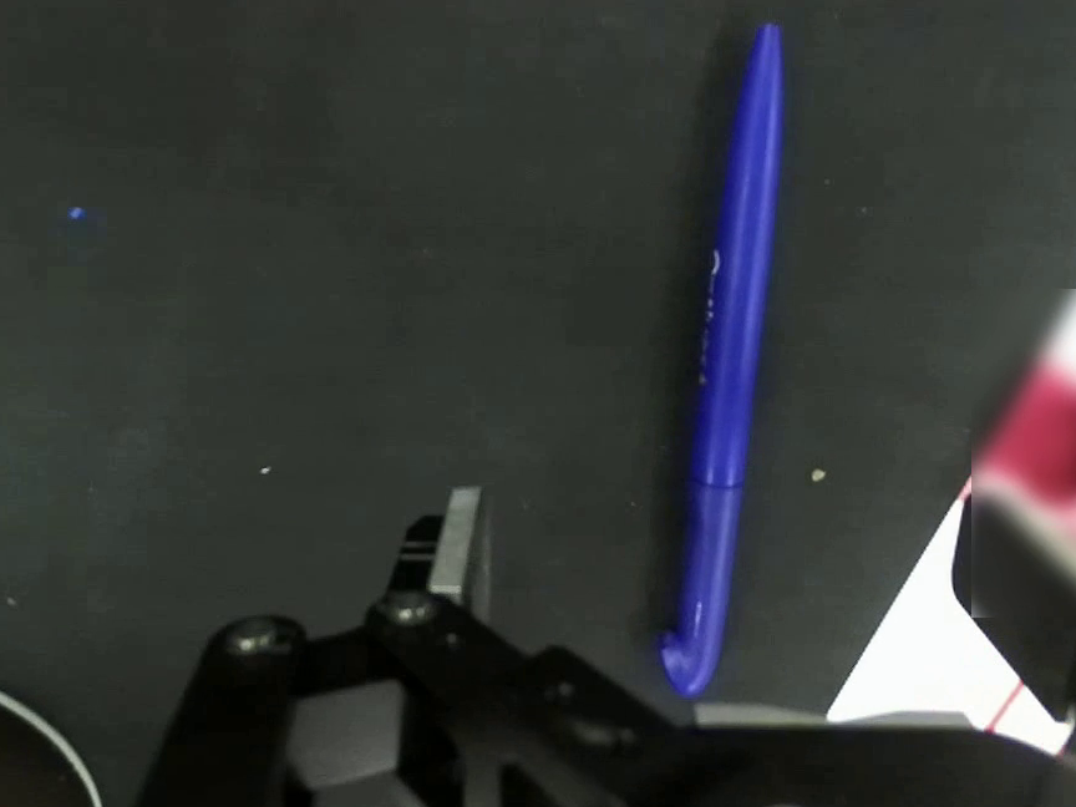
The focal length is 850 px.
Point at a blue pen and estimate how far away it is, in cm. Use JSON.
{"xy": [721, 343], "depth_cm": 17.0}
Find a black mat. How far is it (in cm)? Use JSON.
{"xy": [169, 268], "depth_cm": 16.1}
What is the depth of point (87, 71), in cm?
15.0
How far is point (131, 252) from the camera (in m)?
0.159
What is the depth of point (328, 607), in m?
0.187
